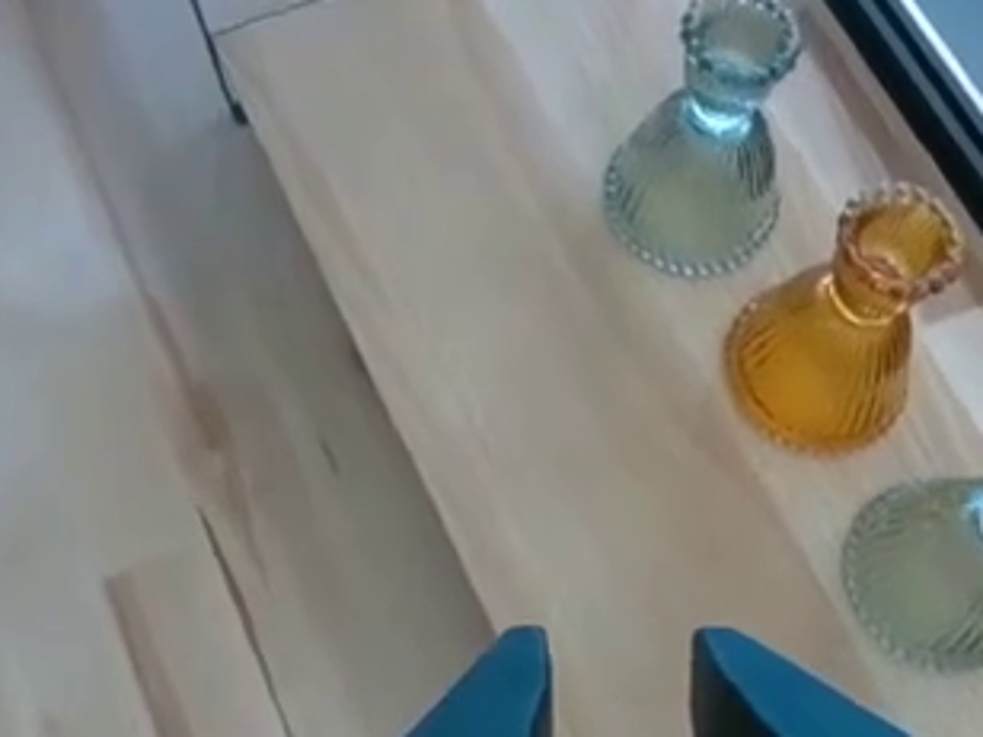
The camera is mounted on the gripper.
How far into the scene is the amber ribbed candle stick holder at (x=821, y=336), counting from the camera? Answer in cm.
~35.5 cm
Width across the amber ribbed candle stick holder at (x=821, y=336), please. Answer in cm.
~5.3 cm
